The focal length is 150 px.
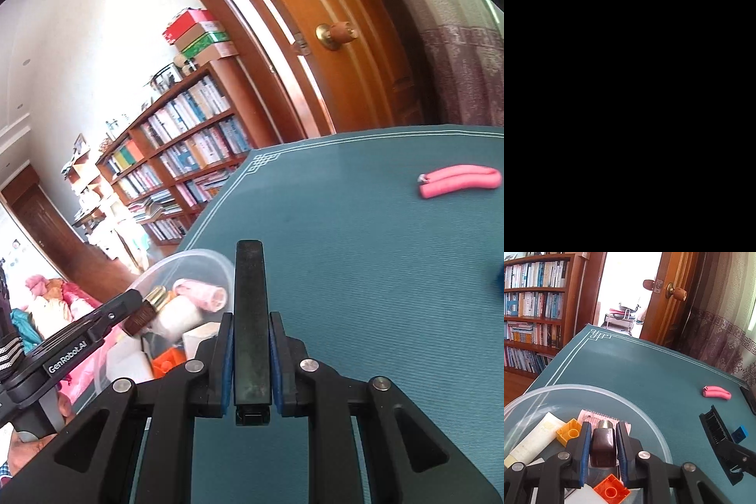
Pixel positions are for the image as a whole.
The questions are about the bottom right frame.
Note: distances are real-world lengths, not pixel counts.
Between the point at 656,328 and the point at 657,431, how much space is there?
1.702 feet

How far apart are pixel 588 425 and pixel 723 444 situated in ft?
0.465

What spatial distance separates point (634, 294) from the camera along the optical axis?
2.981m

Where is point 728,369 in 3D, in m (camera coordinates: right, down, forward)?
(0.478, -0.048, 0.625)

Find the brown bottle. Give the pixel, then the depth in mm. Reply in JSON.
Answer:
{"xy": [603, 447], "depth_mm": 96}

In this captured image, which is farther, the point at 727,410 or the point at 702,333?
the point at 702,333

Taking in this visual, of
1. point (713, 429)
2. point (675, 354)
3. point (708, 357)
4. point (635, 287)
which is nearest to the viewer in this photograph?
point (713, 429)

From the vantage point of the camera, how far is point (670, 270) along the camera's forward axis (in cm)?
45.9

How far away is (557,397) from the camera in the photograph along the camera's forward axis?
0.199m

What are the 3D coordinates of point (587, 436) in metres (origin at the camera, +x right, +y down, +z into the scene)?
(-0.029, 0.041, 0.099)

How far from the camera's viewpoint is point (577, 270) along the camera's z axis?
818 millimetres

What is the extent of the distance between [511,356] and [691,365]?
1477mm

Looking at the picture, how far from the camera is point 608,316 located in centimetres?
289.4

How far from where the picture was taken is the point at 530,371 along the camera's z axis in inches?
47.89

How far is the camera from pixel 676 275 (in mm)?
517

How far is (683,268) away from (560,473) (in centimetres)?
81.3

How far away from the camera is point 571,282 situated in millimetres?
809

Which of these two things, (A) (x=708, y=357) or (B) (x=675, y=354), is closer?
(B) (x=675, y=354)
